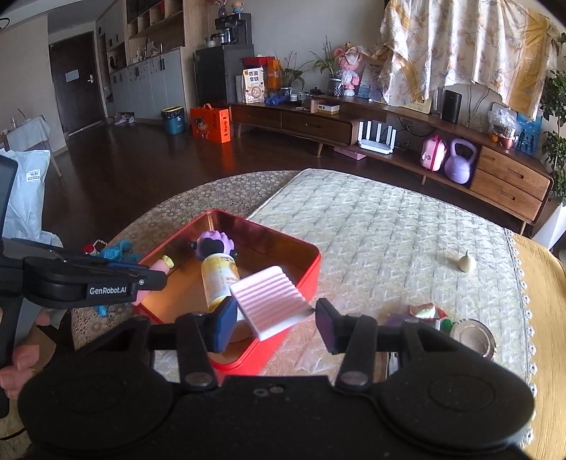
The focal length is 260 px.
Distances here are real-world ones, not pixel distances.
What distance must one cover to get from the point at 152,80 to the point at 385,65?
276.6cm

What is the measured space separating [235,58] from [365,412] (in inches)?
99.33

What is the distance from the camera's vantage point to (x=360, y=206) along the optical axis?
496 millimetres

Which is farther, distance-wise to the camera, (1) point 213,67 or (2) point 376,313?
(1) point 213,67

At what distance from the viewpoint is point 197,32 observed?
6.733 ft

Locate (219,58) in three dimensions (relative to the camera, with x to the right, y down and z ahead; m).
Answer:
(-0.512, -1.604, 1.865)

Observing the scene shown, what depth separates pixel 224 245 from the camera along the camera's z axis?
34.0cm

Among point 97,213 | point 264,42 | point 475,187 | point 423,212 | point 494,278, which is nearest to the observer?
point 494,278

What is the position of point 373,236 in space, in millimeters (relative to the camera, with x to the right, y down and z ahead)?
(162, -9, 427)

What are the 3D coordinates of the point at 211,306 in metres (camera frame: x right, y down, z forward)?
(-0.071, 0.069, 0.270)

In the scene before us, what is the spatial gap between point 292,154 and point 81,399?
204.5 centimetres

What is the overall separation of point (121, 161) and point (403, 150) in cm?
246.3

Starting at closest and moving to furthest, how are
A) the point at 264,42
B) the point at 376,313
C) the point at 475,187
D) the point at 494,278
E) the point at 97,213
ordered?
the point at 376,313, the point at 494,278, the point at 475,187, the point at 97,213, the point at 264,42

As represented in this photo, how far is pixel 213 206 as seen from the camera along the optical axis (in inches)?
20.27

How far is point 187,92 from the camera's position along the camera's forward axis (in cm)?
239.5

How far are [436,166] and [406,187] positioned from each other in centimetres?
25.9

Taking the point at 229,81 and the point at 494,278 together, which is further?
the point at 229,81

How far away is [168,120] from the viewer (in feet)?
8.11

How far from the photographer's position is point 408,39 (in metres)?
1.15

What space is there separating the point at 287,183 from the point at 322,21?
182.4 cm

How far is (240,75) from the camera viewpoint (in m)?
2.02

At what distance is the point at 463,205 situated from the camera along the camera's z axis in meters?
1.36

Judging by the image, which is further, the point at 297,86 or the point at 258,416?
the point at 297,86
